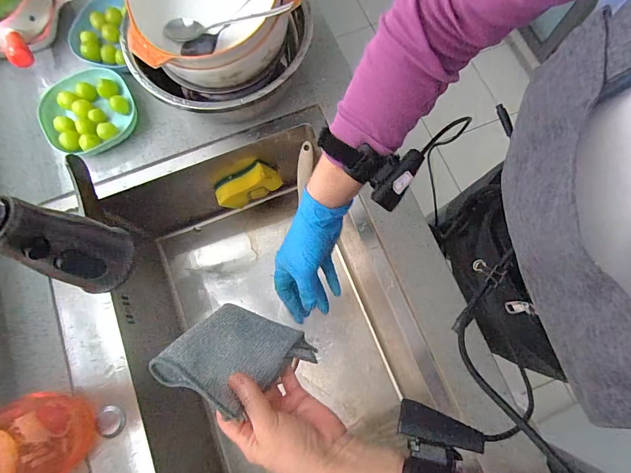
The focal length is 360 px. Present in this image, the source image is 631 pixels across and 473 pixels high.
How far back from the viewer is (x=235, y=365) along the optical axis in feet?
1.145

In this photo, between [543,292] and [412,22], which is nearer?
[543,292]

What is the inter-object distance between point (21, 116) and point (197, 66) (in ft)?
1.126

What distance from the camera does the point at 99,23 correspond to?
0.555 metres

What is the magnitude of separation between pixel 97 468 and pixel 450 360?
1.513 feet

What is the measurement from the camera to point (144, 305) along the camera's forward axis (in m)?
0.636

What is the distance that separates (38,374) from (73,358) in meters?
0.041

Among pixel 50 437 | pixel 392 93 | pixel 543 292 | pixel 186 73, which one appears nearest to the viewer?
pixel 543 292

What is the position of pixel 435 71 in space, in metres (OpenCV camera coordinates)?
(0.104, -0.143, 0.310)

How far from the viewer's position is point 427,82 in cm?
31.5

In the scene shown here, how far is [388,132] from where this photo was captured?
1.120 ft

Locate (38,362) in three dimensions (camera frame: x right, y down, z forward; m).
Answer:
(-0.359, 0.164, 0.461)

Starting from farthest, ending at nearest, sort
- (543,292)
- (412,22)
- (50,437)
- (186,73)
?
(186,73) > (50,437) > (412,22) > (543,292)

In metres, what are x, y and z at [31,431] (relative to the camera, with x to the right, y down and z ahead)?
(-0.292, 0.200, 0.365)

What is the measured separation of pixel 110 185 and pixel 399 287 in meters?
0.438

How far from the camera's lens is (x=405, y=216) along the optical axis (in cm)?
50.3

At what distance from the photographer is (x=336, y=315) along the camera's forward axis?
0.681 meters

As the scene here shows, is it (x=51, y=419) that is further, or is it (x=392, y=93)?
(x=51, y=419)

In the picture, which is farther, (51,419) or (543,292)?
(51,419)

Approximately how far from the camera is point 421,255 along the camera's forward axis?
490 mm

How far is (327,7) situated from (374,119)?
1.297m

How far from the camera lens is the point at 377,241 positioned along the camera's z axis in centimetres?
49.6

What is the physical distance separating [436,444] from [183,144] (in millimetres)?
495
